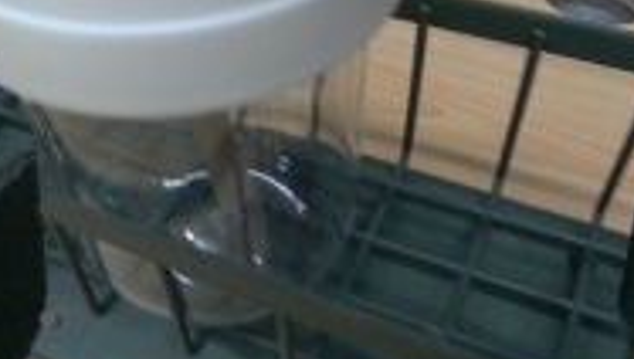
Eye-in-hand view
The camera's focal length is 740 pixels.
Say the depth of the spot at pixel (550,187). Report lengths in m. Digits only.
0.269
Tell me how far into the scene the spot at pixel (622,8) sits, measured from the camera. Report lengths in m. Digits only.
0.354
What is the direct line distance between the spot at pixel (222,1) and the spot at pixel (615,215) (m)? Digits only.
0.201
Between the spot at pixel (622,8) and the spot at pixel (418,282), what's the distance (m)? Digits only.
0.216
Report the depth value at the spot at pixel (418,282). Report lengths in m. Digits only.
0.207
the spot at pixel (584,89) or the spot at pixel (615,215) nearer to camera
spot at pixel (615,215)
